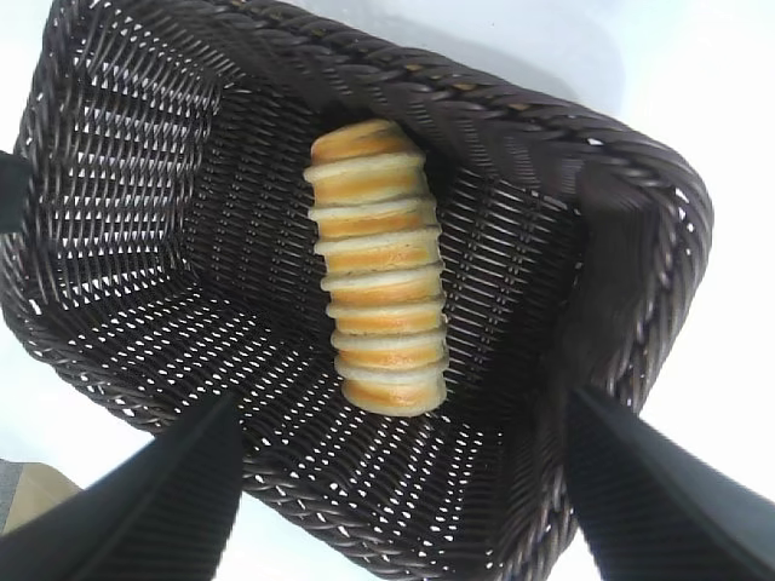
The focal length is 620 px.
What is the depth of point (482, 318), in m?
0.325
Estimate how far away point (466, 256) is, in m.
0.327
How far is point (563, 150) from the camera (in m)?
0.217
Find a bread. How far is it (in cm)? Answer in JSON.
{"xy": [372, 211], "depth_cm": 28.0}
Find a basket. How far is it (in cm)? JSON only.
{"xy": [162, 271], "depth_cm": 36.8}
